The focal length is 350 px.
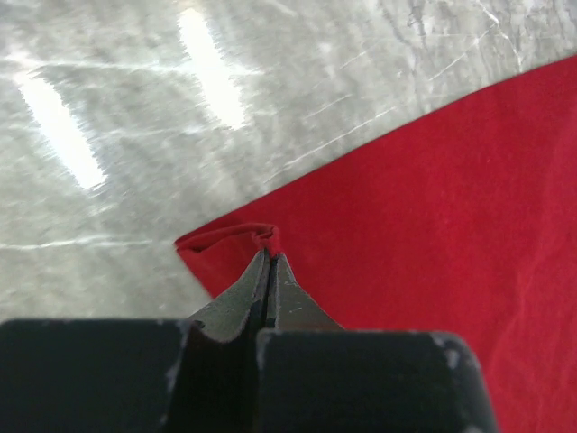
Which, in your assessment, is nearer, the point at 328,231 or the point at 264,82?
the point at 264,82

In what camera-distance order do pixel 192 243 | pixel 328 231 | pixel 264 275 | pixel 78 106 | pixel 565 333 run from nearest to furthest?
pixel 264 275 → pixel 78 106 → pixel 192 243 → pixel 328 231 → pixel 565 333

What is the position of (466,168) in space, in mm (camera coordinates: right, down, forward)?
(145, -41, 283)

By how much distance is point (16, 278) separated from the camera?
0.214 meters

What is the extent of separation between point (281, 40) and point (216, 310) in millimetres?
190

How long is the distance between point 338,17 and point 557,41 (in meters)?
0.187

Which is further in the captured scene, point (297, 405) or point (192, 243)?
point (192, 243)

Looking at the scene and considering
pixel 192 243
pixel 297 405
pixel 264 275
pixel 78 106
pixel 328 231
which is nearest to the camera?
pixel 297 405

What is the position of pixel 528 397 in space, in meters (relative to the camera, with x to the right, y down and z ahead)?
(0.266, 0.196, 0.384)

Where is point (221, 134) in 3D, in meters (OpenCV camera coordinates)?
(-0.042, -0.053, 0.224)

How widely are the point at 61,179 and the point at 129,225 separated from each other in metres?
0.046

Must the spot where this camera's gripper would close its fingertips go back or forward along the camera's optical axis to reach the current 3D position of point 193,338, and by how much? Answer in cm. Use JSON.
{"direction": "back", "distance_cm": 11.0}

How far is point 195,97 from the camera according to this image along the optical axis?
21.5cm

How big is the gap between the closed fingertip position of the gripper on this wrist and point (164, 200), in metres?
0.109

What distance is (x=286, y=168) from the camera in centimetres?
24.2

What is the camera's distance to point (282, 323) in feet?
0.255

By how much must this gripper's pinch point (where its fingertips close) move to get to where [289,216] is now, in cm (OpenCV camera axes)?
(0.8, -2.0, 10.1)

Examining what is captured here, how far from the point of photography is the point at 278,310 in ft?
0.282

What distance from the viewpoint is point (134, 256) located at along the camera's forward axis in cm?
23.0

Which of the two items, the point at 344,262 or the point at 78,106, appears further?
the point at 344,262

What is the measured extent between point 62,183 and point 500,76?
0.317 metres

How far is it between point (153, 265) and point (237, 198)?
0.072 m

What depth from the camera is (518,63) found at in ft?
0.888

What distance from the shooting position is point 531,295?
1.121ft

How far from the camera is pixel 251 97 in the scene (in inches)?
8.80

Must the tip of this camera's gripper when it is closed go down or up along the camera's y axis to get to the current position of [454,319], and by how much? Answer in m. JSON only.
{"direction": "down", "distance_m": 0.075}
